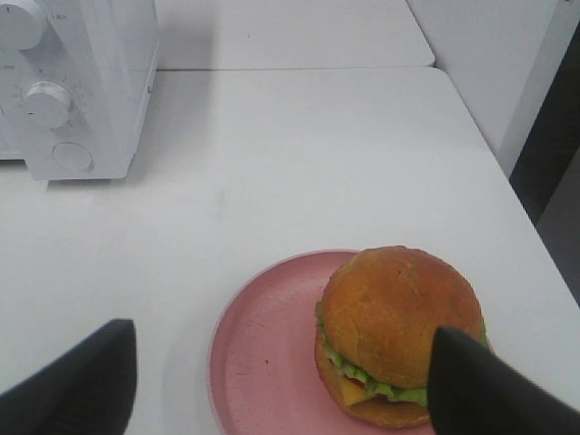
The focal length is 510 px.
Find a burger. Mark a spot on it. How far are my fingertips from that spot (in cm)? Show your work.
Where the fingertips would meet: pixel (290, 358), depth: about 12.0 cm
Burger: pixel (396, 327), depth: about 30.1 cm
Ahead = object depth - fingertip depth = 30.1 - 12.0 = 18.1 cm
Right of the fingertips: about 6.3 cm
Down from the fingertips: about 2.9 cm
Total distance = sqrt(ahead^2 + right^2 + down^2) = sqrt(18.1^2 + 6.3^2 + 2.9^2) = 19.4 cm
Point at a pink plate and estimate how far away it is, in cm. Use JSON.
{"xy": [267, 387], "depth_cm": 36.9}
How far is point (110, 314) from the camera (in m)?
0.420
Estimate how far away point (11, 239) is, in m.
0.476
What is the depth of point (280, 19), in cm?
78.5
